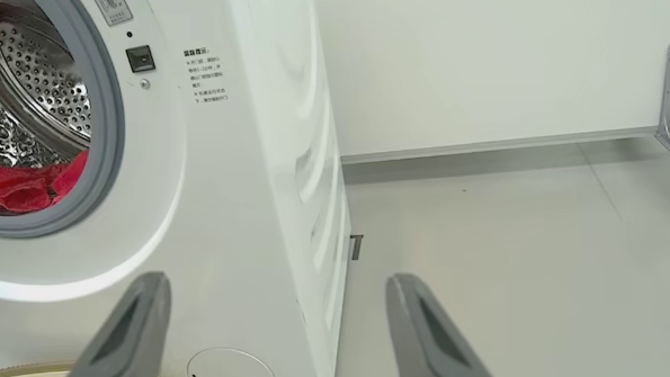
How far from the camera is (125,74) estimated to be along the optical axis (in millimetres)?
452

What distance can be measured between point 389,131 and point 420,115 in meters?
0.056

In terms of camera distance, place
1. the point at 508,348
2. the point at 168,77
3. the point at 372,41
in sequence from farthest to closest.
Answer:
1. the point at 372,41
2. the point at 508,348
3. the point at 168,77

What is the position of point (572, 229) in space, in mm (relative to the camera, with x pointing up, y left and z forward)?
(-63, -346, 873)

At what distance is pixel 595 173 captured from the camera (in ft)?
3.310

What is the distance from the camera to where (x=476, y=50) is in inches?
35.81

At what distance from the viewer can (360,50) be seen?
92.5 cm

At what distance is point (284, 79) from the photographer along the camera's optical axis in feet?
1.781

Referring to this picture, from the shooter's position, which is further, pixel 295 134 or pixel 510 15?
pixel 510 15

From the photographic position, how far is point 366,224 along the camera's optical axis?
0.991 meters

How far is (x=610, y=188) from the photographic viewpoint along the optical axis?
959mm

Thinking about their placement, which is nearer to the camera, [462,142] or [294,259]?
[294,259]

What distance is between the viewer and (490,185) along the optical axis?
1.040 metres

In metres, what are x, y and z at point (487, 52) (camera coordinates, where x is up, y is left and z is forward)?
(0.198, -0.220, 0.910)

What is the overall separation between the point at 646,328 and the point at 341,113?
1.788ft

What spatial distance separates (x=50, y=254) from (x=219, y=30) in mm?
293

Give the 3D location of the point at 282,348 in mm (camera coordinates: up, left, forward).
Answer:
(-160, 53, 543)

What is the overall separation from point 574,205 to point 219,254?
64.4 cm

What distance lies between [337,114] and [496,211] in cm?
30.6

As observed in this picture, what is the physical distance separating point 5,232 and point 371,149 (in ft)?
2.056

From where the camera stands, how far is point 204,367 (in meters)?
0.563

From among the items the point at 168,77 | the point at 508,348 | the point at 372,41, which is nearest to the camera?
the point at 168,77
